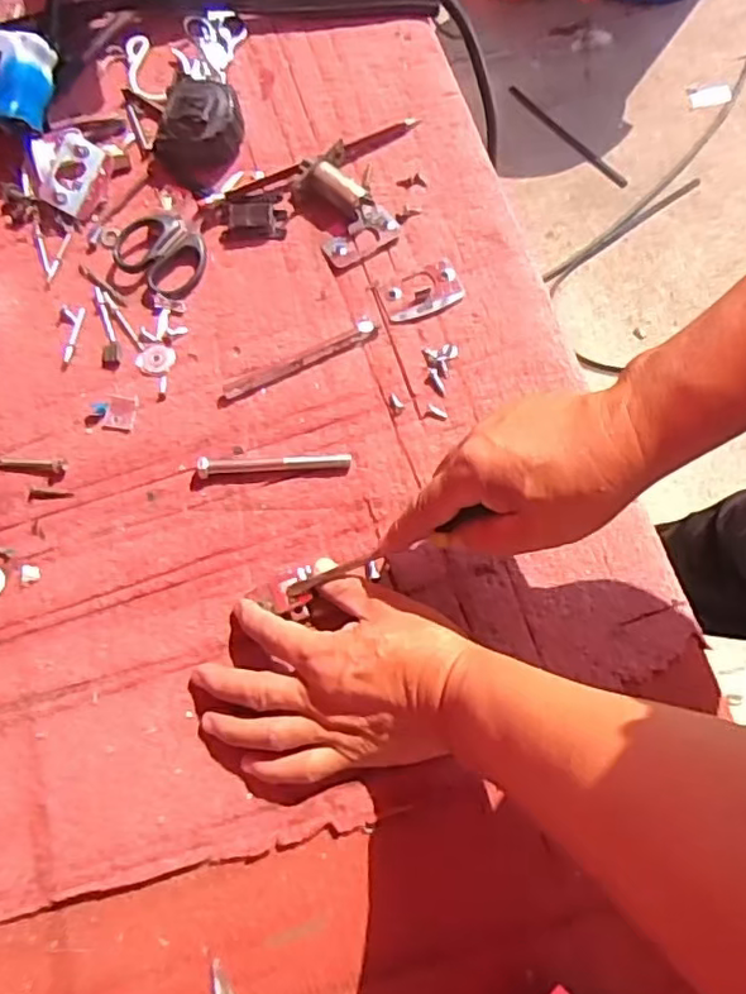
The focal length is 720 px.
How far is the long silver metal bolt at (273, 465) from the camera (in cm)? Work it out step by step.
Edges: (195, 469), (352, 457)
Physical size ≈ 10.4 cm
Size in the image = √((352 - 195)² + (469 - 457)²) = 157 px
Distance from the camera = focal length · physical size / size in the image = 720 · 10.4 / 157 = 47.7 cm
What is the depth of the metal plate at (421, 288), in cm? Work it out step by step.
Edges: (388, 318), (463, 285)
Physical size ≈ 5.7 cm
Size in the image = √((463 - 388)² + (318 - 285)²) = 82 px
Distance from the camera = focal length · physical size / size in the image = 720 · 5.7 / 82 = 50.0 cm
